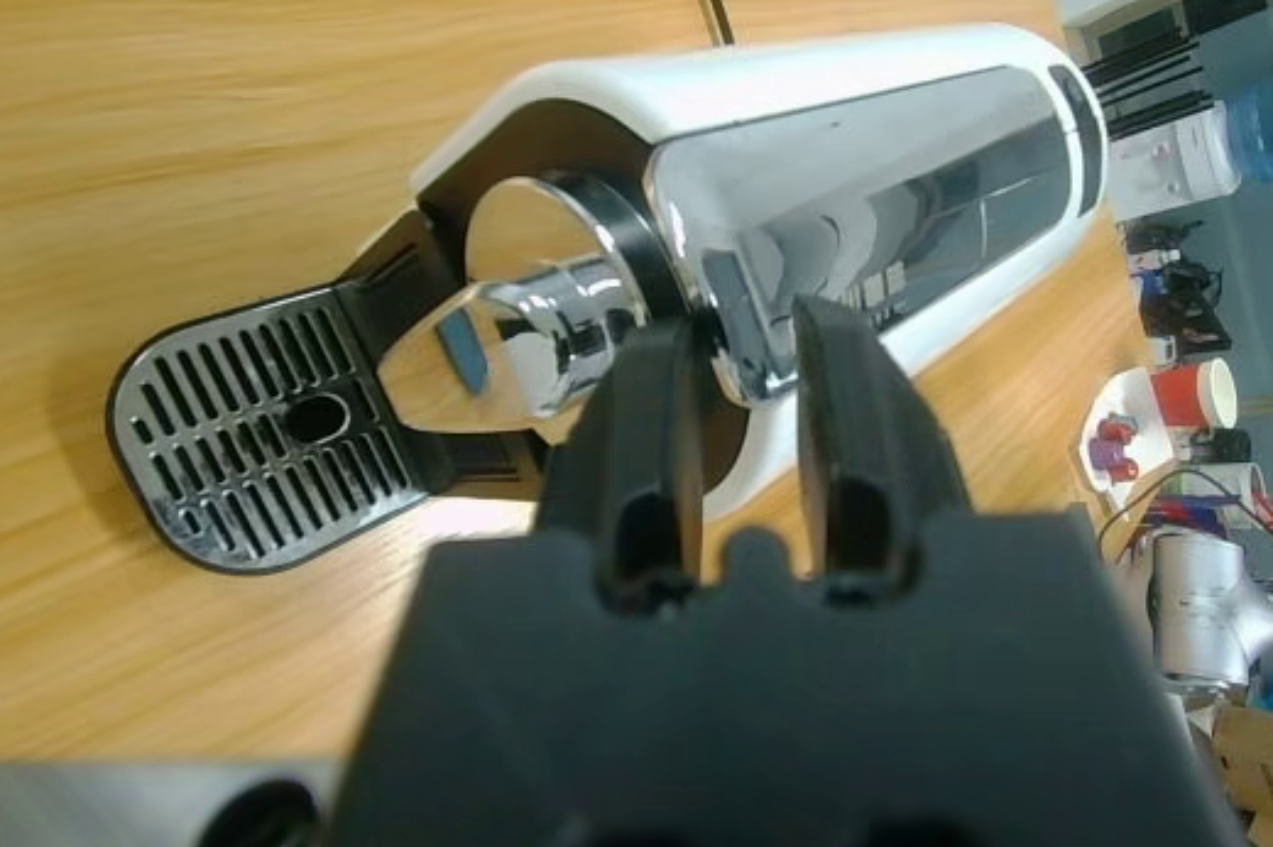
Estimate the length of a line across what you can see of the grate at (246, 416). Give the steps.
Physical span ≈ 8.2 cm
Endpoints: (199, 322), (315, 554)
Apparent span = √((315 - 199)² + (554 - 322)²) = 259 px
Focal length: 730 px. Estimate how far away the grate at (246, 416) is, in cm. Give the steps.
Distance from the camera = focal length × physical span / apparent span = 730 × 8.2 / 259 = 23.1 cm
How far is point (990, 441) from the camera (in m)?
0.610
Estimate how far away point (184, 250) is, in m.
0.245
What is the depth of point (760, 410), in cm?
13.1
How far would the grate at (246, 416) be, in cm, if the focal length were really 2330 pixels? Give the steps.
Distance from the camera = focal length × physical span / apparent span = 2330 × 8.2 / 259 = 73.8 cm
